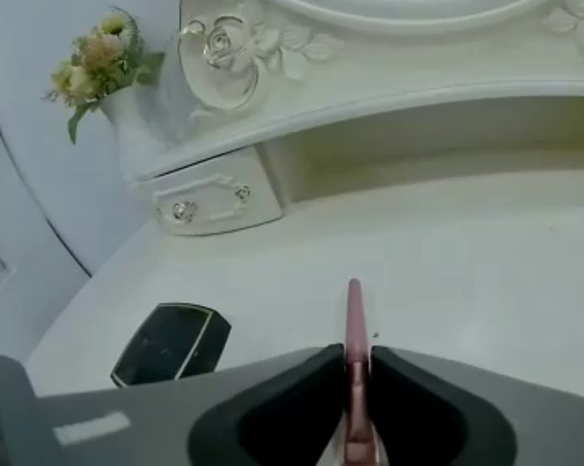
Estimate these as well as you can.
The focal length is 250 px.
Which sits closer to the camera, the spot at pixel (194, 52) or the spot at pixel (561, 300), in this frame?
the spot at pixel (561, 300)
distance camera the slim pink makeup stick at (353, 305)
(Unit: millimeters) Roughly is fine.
126 mm
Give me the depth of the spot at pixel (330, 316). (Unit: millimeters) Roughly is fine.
137 mm
